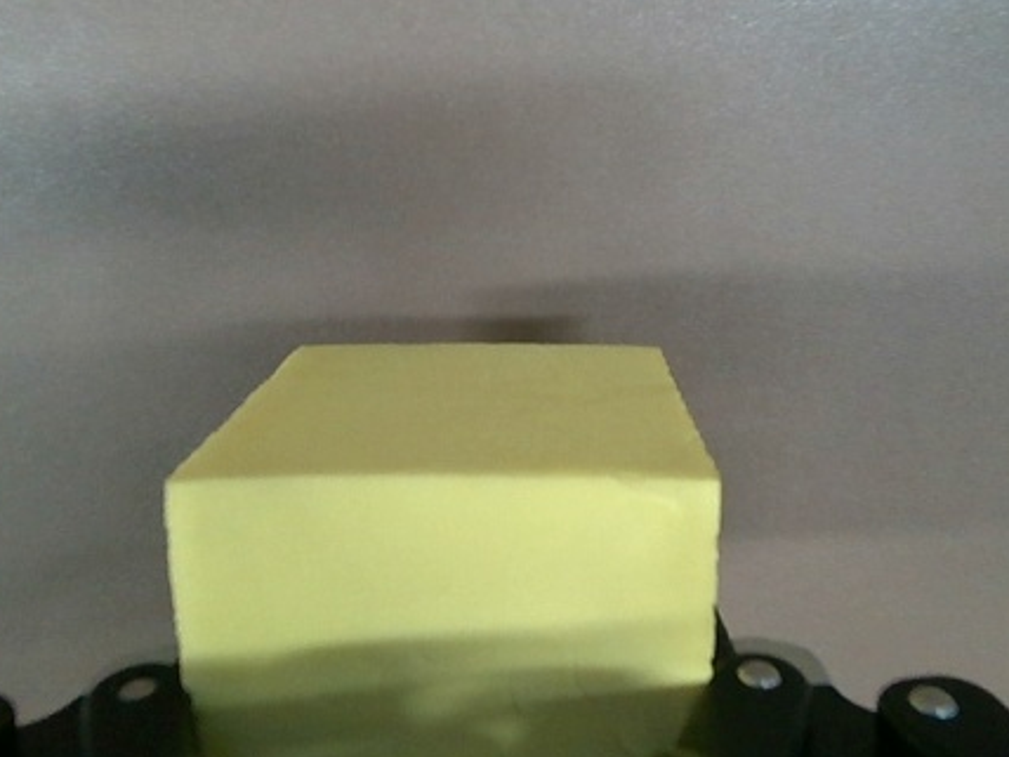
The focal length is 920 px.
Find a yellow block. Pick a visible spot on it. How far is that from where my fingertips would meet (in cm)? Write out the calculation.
Where the fingertips would meet: pixel (476, 578), depth ≈ 16.4 cm
Yellow block: pixel (444, 550), depth ≈ 10.2 cm
Ahead = object depth - fingertip depth = 10.2 - 16.4 = -6.2 cm
Right of the fingertips ≈ 0.1 cm
Down from the fingertips ≈ -2.6 cm
Straight-line distance = √(ahead² + right² + down²) = √((-6.2)² + 0.1² + (-2.6)²) = 6.7 cm
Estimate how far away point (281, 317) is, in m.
0.201
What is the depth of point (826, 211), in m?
0.194
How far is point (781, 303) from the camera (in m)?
0.198
